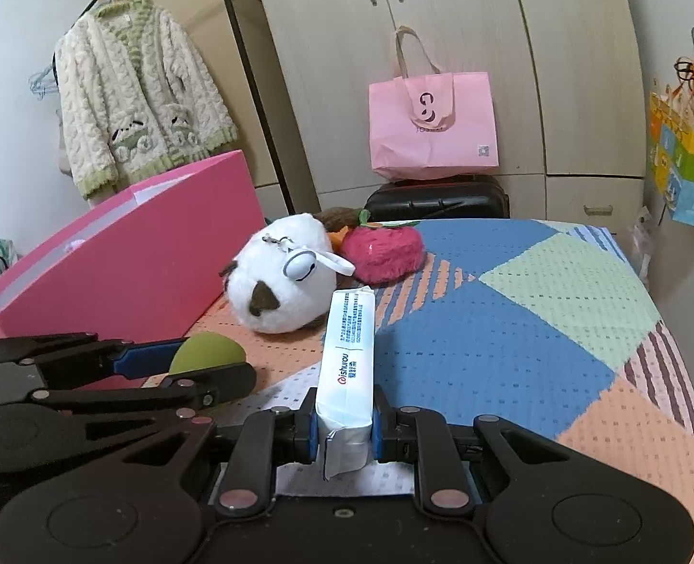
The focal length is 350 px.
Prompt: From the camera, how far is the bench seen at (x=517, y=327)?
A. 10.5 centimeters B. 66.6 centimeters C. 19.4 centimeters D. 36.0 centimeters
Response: C

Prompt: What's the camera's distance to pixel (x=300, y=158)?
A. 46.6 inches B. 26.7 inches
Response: A

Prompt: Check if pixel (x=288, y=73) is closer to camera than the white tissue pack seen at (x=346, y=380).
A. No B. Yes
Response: A

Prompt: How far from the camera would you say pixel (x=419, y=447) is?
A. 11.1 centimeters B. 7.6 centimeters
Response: B

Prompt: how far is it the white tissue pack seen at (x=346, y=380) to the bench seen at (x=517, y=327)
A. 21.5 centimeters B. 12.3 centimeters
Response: B

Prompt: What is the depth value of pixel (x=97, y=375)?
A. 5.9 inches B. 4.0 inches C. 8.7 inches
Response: A

